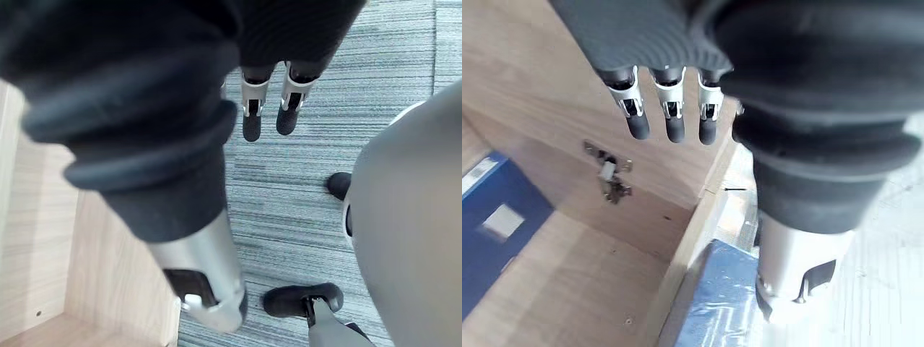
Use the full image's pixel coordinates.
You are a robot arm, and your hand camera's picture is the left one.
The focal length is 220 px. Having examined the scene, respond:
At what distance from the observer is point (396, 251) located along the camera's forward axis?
141mm

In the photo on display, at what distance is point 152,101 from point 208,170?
0.078 feet

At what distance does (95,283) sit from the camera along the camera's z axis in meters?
0.632

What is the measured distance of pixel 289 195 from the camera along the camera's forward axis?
0.580 m

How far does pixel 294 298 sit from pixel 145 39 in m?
0.612

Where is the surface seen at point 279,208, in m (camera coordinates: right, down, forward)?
(0.148, 0.072, 0.584)

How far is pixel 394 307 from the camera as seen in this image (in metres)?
0.149

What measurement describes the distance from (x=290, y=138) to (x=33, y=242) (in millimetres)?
728

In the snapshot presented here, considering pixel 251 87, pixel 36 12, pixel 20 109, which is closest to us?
pixel 36 12

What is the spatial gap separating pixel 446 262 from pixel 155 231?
15.0 cm

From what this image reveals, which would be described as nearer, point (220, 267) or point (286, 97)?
point (220, 267)

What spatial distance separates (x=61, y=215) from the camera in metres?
0.633

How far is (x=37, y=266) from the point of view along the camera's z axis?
57.8 centimetres

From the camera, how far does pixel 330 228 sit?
1.795ft

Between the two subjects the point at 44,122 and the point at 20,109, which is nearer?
the point at 44,122

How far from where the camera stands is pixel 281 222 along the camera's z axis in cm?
58.0

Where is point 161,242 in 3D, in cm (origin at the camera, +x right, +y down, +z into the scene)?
(-2.1, 2.0, 7.3)
